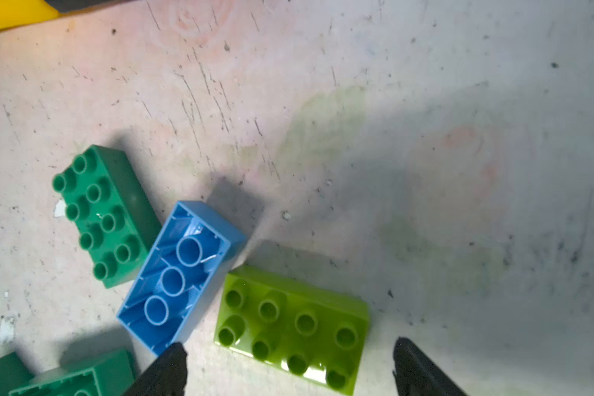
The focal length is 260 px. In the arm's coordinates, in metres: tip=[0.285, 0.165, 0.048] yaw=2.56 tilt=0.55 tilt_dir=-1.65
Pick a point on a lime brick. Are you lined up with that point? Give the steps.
Lime brick: at (291, 330)
Going straight down, the gripper lands at: (295, 333)
Error right in the picture ≈ -0.002 m
Error up in the picture ≈ 0.001 m
Picture right, in the arm's axes = (cos(yaw), sin(yaw)) = (cos(2.56), sin(2.56)) = (-0.836, 0.549)
Picture up, in the arm's axes = (-sin(yaw), cos(yaw)) = (-0.549, -0.836)
Move = error right · picture right + error up · picture up = -0.002 · (-0.836, 0.549) + 0.001 · (-0.549, -0.836) = (0.001, -0.002) m
Target = tip + move = (0.285, 0.165) + (0.001, -0.002) = (0.286, 0.163) m
Length of the move = √(0.001² + (-0.002)²) = 0.002 m
Lined up (within 0.02 m)? 0.002 < 0.02, so yes
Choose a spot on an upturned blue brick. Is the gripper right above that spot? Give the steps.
Upturned blue brick: at (180, 276)
Going straight down, the gripper lands at: (295, 333)
Error right in the picture ≈ -0.060 m
Error up in the picture ≈ 0.018 m
Picture right, in the arm's axes = (cos(yaw), sin(yaw)) = (cos(2.56), sin(2.56)) = (-0.836, 0.549)
Picture up, in the arm's axes = (-sin(yaw), cos(yaw)) = (-0.549, -0.836)
Move = error right · picture right + error up · picture up = -0.060 · (-0.836, 0.549) + 0.018 · (-0.549, -0.836) = (0.040, -0.048) m
Target = tip + move = (0.285, 0.165) + (0.040, -0.048) = (0.325, 0.117) m
Length of the move = √(0.040² + (-0.048)²) = 0.062 m
Lined up (within 0.02 m)? 0.062 ≥ 0.02, so no
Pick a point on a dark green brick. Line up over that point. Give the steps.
Dark green brick: at (105, 216)
Going straight down, the gripper lands at: (295, 333)
Error right in the picture ≈ -0.095 m
Error up in the picture ≈ 0.046 m
Picture right, in the arm's axes = (cos(yaw), sin(yaw)) = (cos(2.56), sin(2.56)) = (-0.836, 0.549)
Picture up, in the arm's axes = (-sin(yaw), cos(yaw)) = (-0.549, -0.836)
Move = error right · picture right + error up · picture up = -0.095 · (-0.836, 0.549) + 0.046 · (-0.549, -0.836) = (0.054, -0.091) m
Target = tip + move = (0.285, 0.165) + (0.054, -0.091) = (0.339, 0.074) m
Length of the move = √(0.054² + (-0.091)²) = 0.106 m
Lined up to begin with (within 0.02 m)? 0.106 ≥ 0.02, so no
